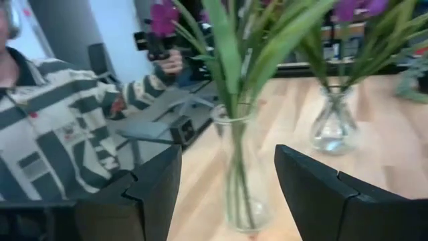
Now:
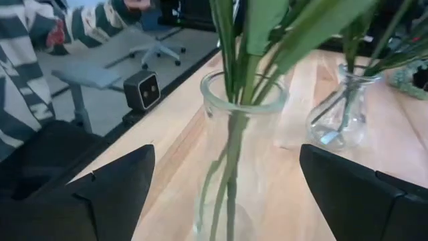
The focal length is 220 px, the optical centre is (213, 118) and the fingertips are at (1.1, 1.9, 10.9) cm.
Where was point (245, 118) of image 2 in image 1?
[240, 125]
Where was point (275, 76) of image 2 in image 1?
[252, 102]
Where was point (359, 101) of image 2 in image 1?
[344, 111]
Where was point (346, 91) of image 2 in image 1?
[333, 107]
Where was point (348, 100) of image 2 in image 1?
[338, 114]
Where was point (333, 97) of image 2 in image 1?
[325, 113]
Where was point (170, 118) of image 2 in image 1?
[205, 149]
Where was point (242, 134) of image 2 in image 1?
[242, 141]
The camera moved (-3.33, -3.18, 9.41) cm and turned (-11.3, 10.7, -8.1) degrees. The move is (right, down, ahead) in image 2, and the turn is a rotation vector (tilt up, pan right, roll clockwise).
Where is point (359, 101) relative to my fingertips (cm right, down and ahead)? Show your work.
Same point in image 1: (344, 111)
Lens distortion: small
Corrected for the turn = (344, 111) rotated by (11.3, -10.7, 8.1) degrees = (298, 84)
Shift in x = 298 - 359 = -61 px
Pixels from centre = 298 - 213 = 85 px
Depth = (focal length · move right - pixels from centre · move ahead) / shift = (220 · (-3.33) - 85 · 9.41) / (-61) = (-732.6 - 799.85) / (-61) = -1532.45 / (-61) = 25.1 cm
Right of the camera ≈ 16.9 cm
Down from the camera ≈ -2.0 cm
Offset = (right, down, depth) - fingertips = (16.9, -2.0, 25.1) - (1.1, 1.9, 10.9) = (15.8, -3.9, 14.2) cm
Between the fingers? no
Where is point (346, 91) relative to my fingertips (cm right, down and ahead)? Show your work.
Same point in image 1: (333, 107)
Lens distortion: small
Corrected for the turn = (333, 107) rotated by (11.3, -10.7, 8.1) degrees = (289, 79)
Shift in x = 289 - 346 = -57 px
Pixels from centre = 289 - 213 = 76 px
Depth = (focal length · move right - pixels from centre · move ahead) / shift = (220 · (-3.33) - 76 · 9.41) / (-57) = (-732.6 - 715.16) / (-57) = -1447.76 / (-57) = 25.4 cm
Right of the camera ≈ 15.5 cm
Down from the camera ≈ -3.2 cm
Offset = (right, down, depth) - fingertips = (15.5, -3.2, 25.4) - (1.1, 1.9, 10.9) = (14.4, -5.1, 14.5) cm
Between the fingers? no
